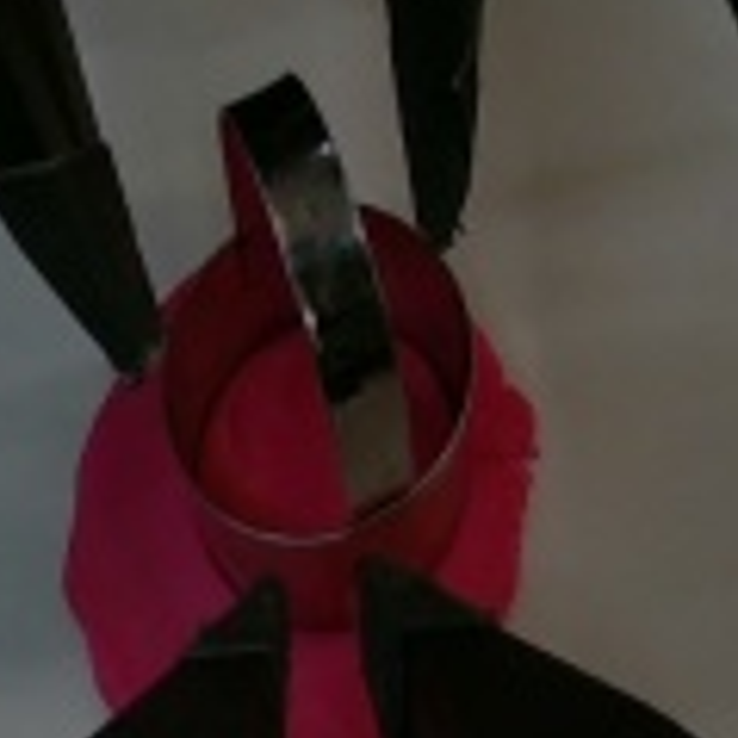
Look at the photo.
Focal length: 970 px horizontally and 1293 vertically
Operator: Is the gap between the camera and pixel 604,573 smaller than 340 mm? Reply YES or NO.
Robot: YES
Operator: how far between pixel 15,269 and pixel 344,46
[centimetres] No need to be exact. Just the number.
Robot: 9
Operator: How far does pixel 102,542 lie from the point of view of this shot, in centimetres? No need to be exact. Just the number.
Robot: 19
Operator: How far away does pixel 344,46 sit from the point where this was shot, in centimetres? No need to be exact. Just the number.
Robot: 25
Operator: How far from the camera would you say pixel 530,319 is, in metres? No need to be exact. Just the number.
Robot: 0.21
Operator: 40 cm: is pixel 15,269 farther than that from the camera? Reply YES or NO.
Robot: NO
